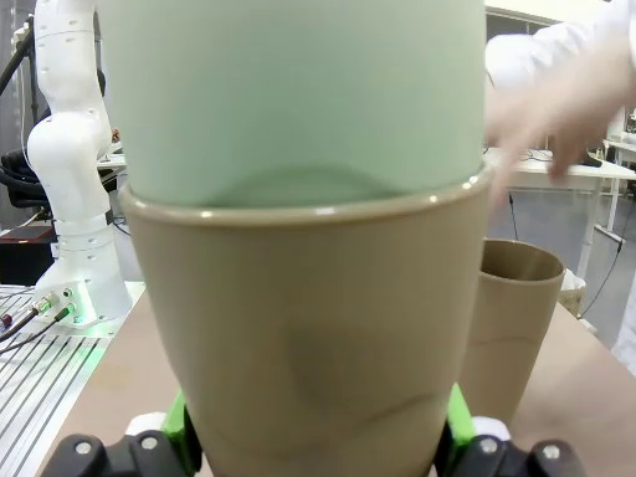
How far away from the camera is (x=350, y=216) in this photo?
61mm

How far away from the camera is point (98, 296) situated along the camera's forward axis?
2.515ft

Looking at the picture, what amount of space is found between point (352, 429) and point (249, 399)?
0.066 feet

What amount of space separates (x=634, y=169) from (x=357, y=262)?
4791 millimetres

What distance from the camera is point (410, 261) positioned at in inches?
2.60

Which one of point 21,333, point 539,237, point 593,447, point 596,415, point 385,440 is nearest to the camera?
point 385,440

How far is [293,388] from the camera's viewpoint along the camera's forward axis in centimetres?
7.3

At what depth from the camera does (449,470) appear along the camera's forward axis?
96 mm

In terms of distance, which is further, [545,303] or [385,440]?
[545,303]

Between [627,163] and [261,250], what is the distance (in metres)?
4.709

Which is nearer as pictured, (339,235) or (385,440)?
(339,235)

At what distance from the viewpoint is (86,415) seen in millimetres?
363

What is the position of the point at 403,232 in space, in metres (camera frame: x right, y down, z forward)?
(0.012, -0.001, 0.064)

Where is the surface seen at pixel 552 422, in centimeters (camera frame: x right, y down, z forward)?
(22.4, 17.2, 35.6)

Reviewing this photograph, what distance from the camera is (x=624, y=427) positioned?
33.2 centimetres

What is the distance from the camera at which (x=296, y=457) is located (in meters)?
0.081

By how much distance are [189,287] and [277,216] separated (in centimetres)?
2.0

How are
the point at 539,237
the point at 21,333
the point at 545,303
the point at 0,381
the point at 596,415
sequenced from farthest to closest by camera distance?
the point at 539,237 → the point at 21,333 → the point at 0,381 → the point at 596,415 → the point at 545,303

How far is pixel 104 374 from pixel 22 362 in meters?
0.363

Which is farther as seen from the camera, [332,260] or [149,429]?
[149,429]

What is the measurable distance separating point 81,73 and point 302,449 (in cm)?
72.0

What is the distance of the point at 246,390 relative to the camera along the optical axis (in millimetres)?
75

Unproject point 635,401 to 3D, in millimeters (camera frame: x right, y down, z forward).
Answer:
(338, 170, 364)
